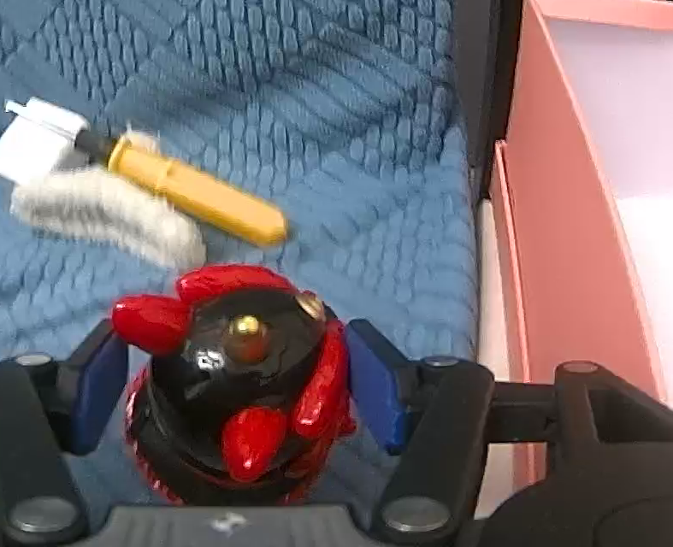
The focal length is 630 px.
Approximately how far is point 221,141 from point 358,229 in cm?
9.7

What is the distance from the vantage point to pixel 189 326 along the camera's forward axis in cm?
12.7

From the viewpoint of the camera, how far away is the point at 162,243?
28.4cm

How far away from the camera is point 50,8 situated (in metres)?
0.301

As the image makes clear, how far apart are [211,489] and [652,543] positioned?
0.324 ft

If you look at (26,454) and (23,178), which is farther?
(23,178)

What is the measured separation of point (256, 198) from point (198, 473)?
188 mm

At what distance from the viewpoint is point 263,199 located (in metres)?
0.329

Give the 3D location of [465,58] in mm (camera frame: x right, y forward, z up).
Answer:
(67, 299, 105)

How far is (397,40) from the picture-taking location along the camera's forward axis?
0.982 ft

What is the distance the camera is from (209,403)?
0.399ft

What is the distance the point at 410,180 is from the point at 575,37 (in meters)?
0.116

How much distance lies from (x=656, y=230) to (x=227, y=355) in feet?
0.892

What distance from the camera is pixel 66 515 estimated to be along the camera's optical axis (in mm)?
57

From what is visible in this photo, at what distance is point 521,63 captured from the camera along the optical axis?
26.9cm

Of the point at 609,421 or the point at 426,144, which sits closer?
the point at 609,421

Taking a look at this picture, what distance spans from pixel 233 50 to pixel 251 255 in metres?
0.108

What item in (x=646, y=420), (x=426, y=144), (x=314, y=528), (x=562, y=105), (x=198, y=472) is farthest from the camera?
(x=426, y=144)

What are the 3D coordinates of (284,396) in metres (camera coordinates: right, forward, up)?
(-0.010, 0.124, -0.025)

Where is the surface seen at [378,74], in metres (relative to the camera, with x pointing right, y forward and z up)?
(0.023, 0.313, 0.101)

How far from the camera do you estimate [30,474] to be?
6.2cm

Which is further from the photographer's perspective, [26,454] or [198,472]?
[198,472]

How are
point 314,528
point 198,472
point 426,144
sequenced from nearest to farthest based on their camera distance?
point 314,528 < point 198,472 < point 426,144
